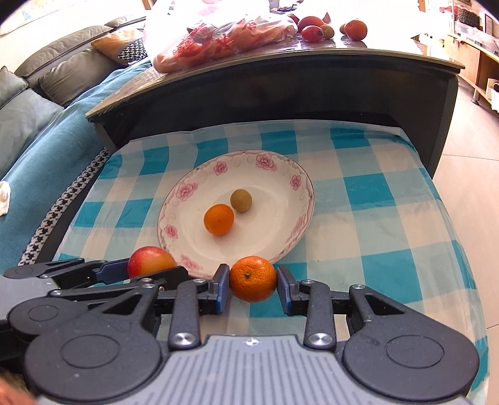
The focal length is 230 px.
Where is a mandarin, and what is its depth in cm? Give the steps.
Position in the image: (253, 278)
Opposite edges: (253, 255), (253, 302)
Apparent size = 302 − 255 = 47 px
Real size ≈ 2.9 cm
Distance = focal length × real size / apparent size = 230 × 2.9 / 47 = 14.2 cm
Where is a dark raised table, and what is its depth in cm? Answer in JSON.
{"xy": [281, 72], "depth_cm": 26.8}
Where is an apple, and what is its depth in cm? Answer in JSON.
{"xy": [151, 260], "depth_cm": 16.9}
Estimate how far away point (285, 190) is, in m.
0.276
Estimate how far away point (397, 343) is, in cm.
4.8
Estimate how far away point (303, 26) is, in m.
0.275
